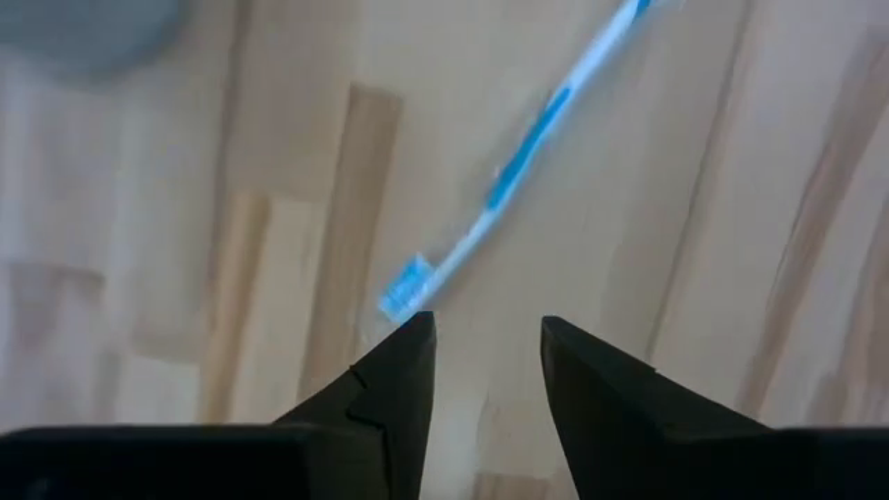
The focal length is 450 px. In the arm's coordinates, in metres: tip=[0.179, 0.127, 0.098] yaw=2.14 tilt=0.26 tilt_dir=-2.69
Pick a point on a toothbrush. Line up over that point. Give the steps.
Toothbrush: at (421, 279)
Spot straight below the gripper: (465, 276)
Offset right in the picture ≈ -0.019 m
Offset up in the picture ≈ -0.001 m
Picture right, in the arm's axes = (cos(yaw), sin(yaw)) = (cos(2.14), sin(2.14)) = (-0.539, 0.842)
Picture up, in the arm's axes = (-sin(yaw), cos(yaw)) = (-0.842, -0.539)
Move = offset right × picture right + offset up × picture up = -0.019 × (-0.539, 0.842) + (-0.001) × (-0.842, -0.539) = (0.011, -0.015) m
Goal = tip + move = (0.179, 0.127) + (0.011, -0.015) = (0.190, 0.112) m
Length of the move = √(0.011² + (-0.015)²) = 0.019 m
Already lined up (within 0.02 m)? 0.019 < 0.02, so yes
